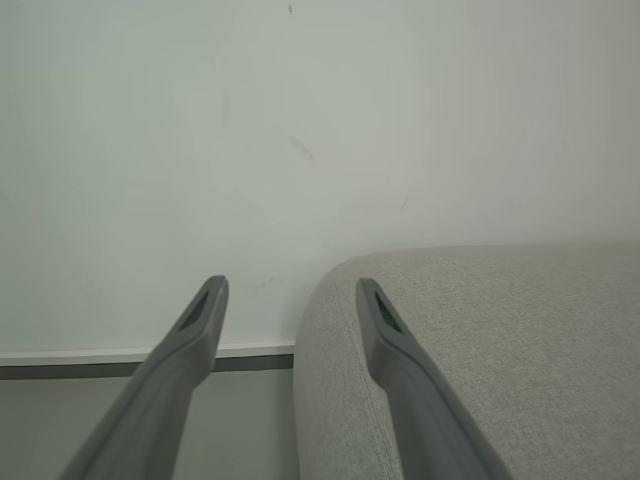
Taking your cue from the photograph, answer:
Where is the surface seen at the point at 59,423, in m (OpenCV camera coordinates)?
(-0.447, 0.314, 0.484)

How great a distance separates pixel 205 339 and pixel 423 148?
0.47 metres

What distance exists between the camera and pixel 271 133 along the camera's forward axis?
1.459 ft

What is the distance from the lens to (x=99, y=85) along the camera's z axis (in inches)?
15.13

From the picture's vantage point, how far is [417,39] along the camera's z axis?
0.42 m

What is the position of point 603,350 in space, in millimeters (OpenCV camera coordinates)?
(201, 78, 233)

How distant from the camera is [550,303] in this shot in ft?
0.93

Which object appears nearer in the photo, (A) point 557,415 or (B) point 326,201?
(A) point 557,415

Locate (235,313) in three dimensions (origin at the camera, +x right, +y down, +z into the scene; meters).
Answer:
(-0.157, 0.132, 0.567)

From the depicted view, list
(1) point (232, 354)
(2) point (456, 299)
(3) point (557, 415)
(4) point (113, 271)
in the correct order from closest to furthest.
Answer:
(3) point (557, 415) < (2) point (456, 299) < (4) point (113, 271) < (1) point (232, 354)

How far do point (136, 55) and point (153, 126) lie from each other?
80mm

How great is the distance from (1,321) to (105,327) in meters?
0.18

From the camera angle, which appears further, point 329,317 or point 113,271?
point 113,271

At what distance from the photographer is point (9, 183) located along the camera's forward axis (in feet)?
1.34

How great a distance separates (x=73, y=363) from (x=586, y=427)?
2.386 feet

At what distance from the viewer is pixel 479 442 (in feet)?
0.18

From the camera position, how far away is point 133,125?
1.344 ft

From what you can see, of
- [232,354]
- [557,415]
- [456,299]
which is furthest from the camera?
[232,354]

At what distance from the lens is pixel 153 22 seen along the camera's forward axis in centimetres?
36.9

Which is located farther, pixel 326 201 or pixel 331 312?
pixel 326 201

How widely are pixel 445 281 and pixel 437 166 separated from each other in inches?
9.57

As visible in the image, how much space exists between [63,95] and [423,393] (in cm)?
50.9

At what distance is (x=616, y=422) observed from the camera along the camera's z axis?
18.5 centimetres
